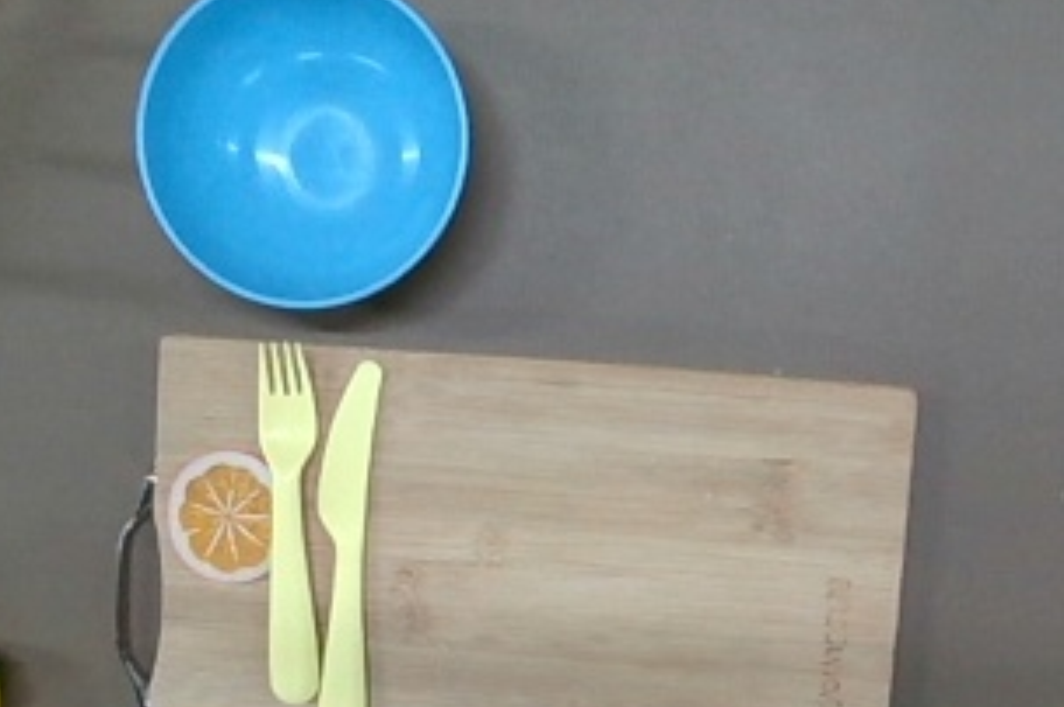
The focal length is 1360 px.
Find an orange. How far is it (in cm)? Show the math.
Location: (222, 495)
Endpoints: (220, 453), (220, 579)
Apparent size = 579 - 453 = 126 px
Real size ~ 5.5 cm
Distance = focal length * real size / apparent size = 1360 * 5.5 / 126 = 59.4 cm
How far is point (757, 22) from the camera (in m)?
0.577
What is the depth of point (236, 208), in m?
0.571
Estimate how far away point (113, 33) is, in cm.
59.1
